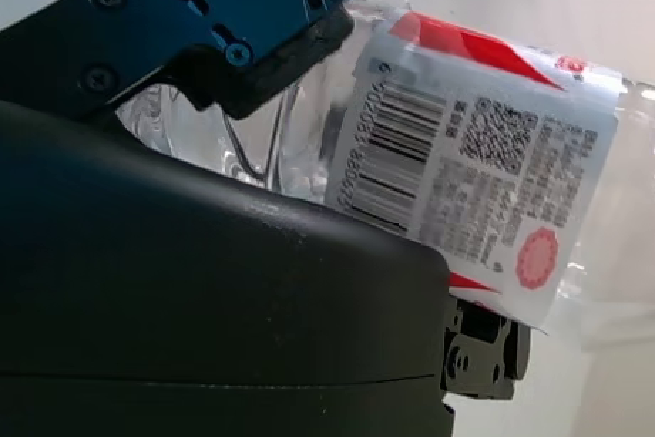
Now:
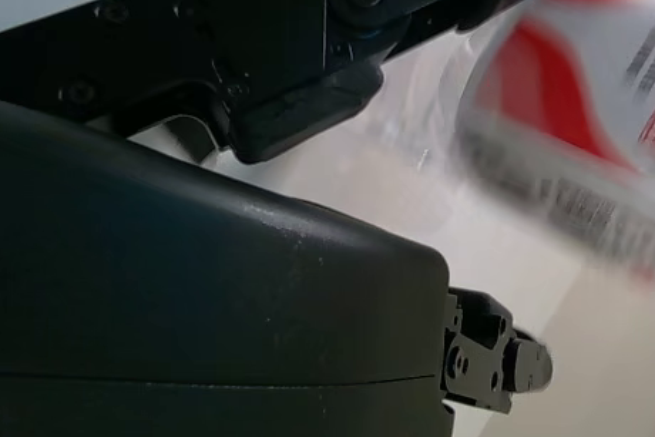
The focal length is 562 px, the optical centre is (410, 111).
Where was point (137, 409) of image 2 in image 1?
on the gripper
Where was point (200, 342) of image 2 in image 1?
on the gripper
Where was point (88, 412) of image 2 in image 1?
on the gripper
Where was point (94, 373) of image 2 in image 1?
on the gripper
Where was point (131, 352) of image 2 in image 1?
on the gripper
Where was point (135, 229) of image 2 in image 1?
on the gripper
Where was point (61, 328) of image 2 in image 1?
on the gripper
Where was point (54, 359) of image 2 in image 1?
on the gripper
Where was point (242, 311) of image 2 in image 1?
on the gripper
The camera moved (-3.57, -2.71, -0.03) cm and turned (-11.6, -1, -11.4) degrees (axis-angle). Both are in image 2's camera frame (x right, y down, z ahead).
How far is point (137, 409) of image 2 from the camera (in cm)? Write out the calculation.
Match in image 1: it moves with the camera, so can't triangulate
Depth by eye ≈ 5.4 cm
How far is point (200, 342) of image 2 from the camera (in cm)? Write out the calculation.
Match in image 1: it moves with the camera, so can't triangulate
Depth by eye ≈ 5.8 cm
